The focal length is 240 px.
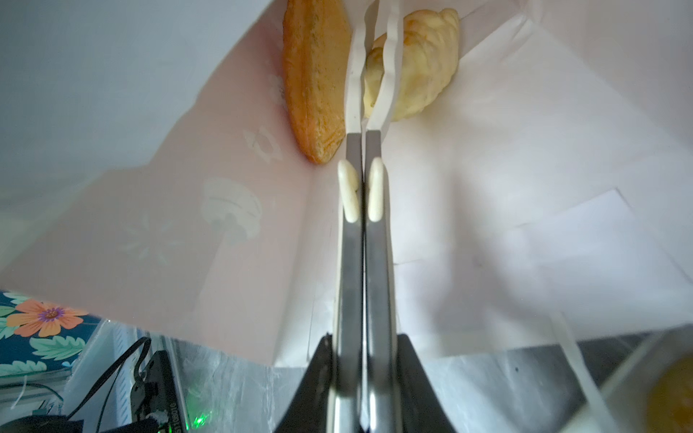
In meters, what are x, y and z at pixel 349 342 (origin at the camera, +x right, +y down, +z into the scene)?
(-0.004, 0.038, 0.073)

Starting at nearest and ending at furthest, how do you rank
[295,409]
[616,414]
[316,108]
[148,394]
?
[295,409] → [616,414] → [316,108] → [148,394]

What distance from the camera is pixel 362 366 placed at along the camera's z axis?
74 millimetres

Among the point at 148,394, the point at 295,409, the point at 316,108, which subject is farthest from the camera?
the point at 148,394

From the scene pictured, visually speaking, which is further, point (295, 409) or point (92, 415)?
point (92, 415)

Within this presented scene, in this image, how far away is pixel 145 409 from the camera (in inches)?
11.51

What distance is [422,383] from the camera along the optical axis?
6.2 cm

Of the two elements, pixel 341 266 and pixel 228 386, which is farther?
pixel 228 386

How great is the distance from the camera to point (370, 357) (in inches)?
2.80

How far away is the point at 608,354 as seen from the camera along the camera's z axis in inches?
4.89

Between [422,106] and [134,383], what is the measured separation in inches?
19.09

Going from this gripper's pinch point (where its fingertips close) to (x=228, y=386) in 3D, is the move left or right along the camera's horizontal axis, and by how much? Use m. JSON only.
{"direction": "left", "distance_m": 0.143}

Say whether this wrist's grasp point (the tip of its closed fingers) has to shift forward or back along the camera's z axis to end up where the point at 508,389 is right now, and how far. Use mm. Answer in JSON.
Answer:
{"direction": "forward", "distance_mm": 48}

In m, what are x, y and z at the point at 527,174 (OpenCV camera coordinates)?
(0.089, -0.018, 0.133)

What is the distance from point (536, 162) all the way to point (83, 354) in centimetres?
76.5

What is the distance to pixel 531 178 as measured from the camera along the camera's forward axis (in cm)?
13.1

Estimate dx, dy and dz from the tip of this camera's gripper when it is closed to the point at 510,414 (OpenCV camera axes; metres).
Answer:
(0.085, 0.059, 0.045)

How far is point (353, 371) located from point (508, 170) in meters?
0.126

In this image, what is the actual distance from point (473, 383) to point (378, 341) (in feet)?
0.394

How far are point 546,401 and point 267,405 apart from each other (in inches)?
8.78

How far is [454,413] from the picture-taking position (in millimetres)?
152

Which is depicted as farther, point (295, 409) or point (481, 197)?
point (481, 197)

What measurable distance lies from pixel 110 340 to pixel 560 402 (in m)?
0.637

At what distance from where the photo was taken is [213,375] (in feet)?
0.902

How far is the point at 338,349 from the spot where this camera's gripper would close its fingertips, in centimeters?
2.5

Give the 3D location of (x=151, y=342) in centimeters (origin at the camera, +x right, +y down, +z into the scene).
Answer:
(-30.6, 17.9, 34.9)

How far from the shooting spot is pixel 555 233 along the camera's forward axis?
5.00 inches
